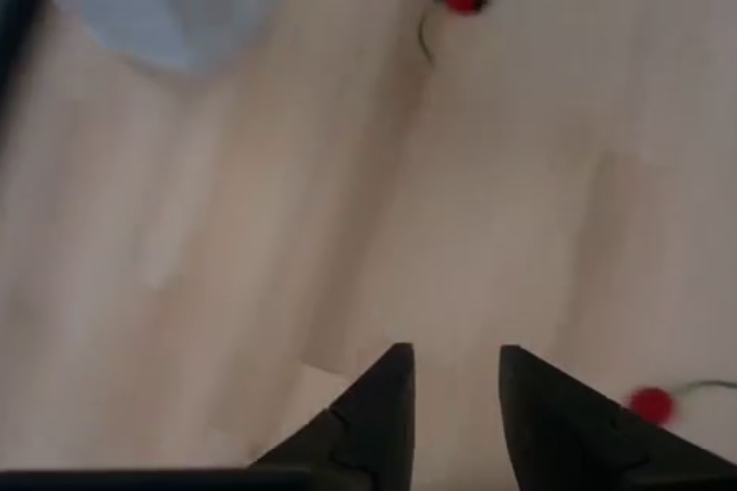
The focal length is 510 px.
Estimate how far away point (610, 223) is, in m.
0.282
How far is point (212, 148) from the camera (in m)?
0.317
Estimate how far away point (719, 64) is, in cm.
28.7
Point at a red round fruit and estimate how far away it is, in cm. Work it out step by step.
Location: (650, 402)
Opposite edges: (630, 397), (674, 411)
Size in the image = sqrt((674 - 630)**2 + (411 - 397)**2) = 46 px
Actual size ~ 2.4 cm
Depth = focal length * actual size / size in the image = 510 * 2.4 / 46 = 26.6 cm
